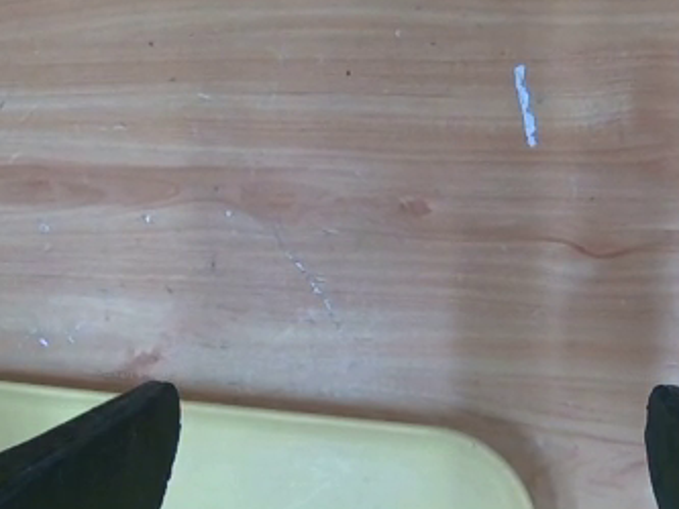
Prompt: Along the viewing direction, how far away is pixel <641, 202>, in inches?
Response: 9.3

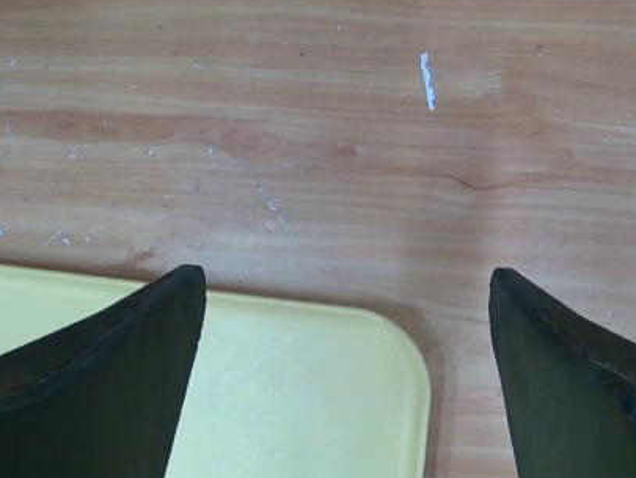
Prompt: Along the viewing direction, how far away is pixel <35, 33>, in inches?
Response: 12.0

